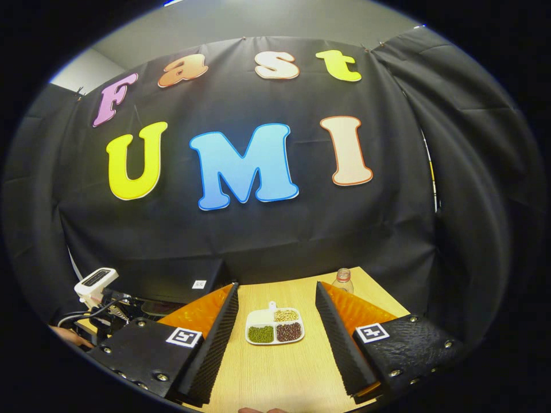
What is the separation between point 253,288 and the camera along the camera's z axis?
631 millimetres

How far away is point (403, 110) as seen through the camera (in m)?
0.566

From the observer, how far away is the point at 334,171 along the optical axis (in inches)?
24.28

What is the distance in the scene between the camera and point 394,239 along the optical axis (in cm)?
64.5

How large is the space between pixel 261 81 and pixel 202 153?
392 millimetres

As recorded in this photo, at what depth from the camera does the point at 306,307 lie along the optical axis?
19.17 inches

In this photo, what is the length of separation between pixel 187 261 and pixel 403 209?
0.834m

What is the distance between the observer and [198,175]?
1.895 feet

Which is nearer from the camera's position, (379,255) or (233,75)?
(233,75)

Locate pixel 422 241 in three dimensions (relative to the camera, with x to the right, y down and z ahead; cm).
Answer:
(66.7, 17.1, 61.9)

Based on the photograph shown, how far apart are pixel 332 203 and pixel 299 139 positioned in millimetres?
280

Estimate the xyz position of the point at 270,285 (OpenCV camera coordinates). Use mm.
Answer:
(-17, 343, 647)

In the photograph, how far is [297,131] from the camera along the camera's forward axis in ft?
1.932

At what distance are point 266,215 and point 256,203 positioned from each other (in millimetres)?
55

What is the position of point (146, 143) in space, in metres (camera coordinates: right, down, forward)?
(-0.483, -0.272, 0.526)

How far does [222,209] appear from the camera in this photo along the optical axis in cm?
60.4

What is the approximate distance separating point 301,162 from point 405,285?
0.812 meters

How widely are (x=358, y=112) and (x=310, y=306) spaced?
0.819 m

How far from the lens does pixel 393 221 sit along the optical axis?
2.111 ft
